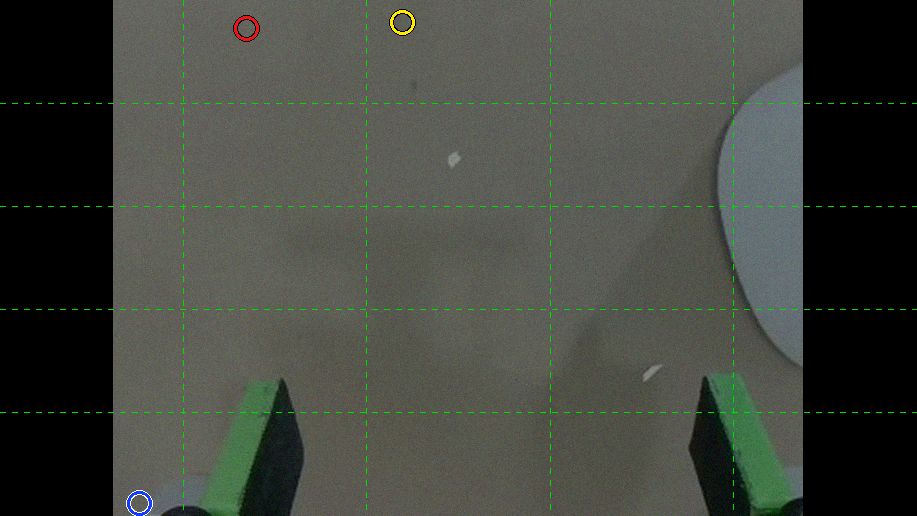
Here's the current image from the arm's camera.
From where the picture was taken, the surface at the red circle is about 24.5 centimeters away.
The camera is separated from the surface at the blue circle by 23.5 centimeters.
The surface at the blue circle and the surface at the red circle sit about 17.8 centimeters from each other.
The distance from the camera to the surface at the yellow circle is 25.1 centimeters.
